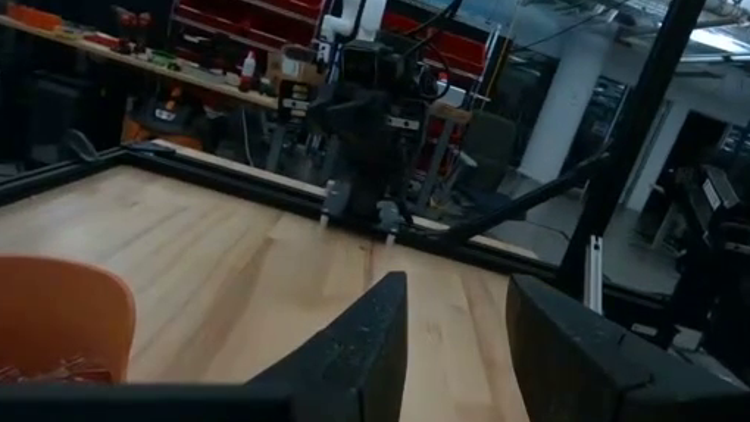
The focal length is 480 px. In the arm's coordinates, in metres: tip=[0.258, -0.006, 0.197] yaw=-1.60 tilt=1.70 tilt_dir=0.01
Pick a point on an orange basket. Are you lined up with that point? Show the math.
Orange basket: at (53, 305)
Going straight down, the gripper lands: below the image
Offset right in the image ≈ -0.156 m
Offset up in the image ≈ 0.104 m
Image right, in the arm's axes = (cos(yaw), sin(yaw)) = (cos(-1.60), sin(-1.60)) = (-0.029, -1.000)
Image up, in the arm's axes = (-sin(yaw), cos(yaw)) = (1.000, -0.029)
Move = offset right * image right + offset up * image up = -0.156 * (-0.029, -1.000) + 0.104 * (1.000, -0.029) = (0.109, 0.153) m
New position = tip + move = (0.258, -0.006) + (0.109, 0.153) = (0.367, 0.147) m
Length of the move = sqrt(0.109^2 + 0.153^2) = 0.188 m
Lined up (within 0.02 m)? 0.188 >= 0.02, so no
